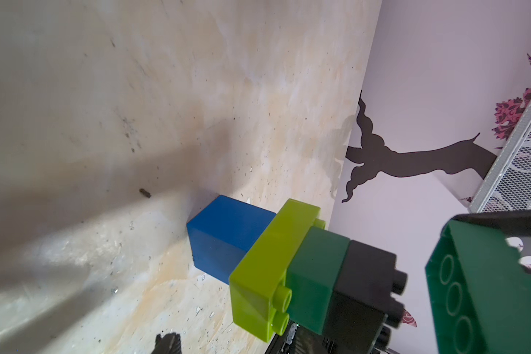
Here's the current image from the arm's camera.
depth of the dark green brick at <314, 267>
(A) 4.1 cm (B) 6.5 cm (C) 16.5 cm (D) 10.3 cm

D

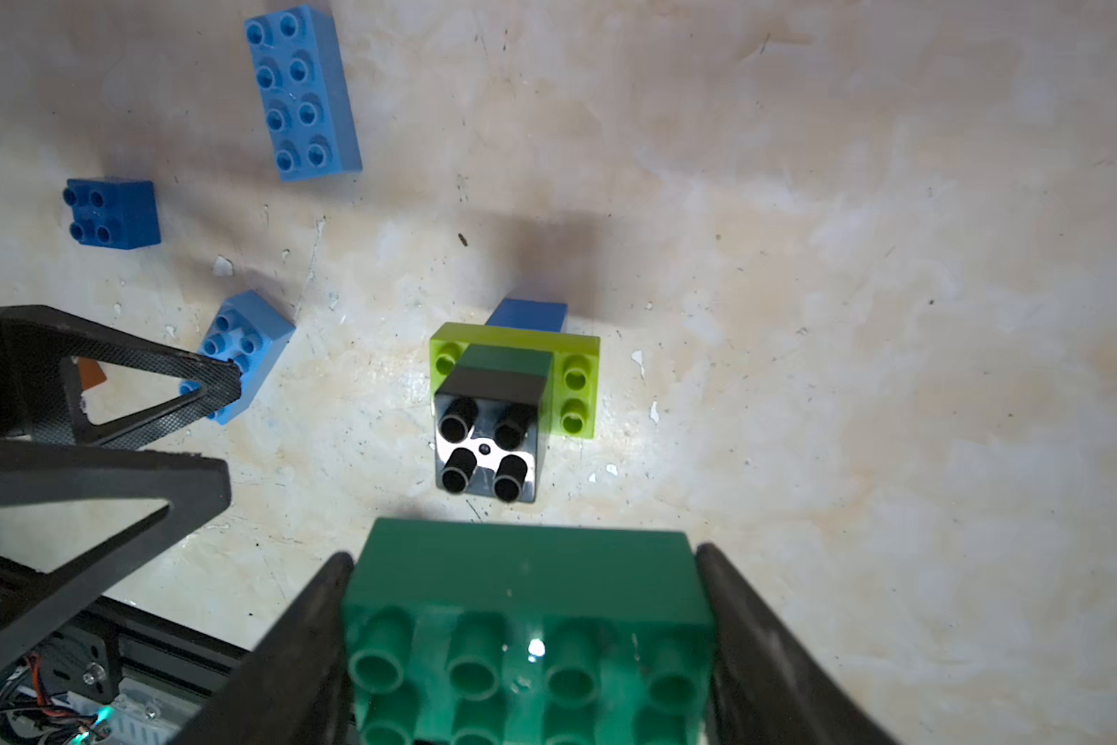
depth of the small blue brick at <291, 39>
(A) 19.7 cm (B) 9.9 cm (C) 39.0 cm (D) 77.1 cm

A

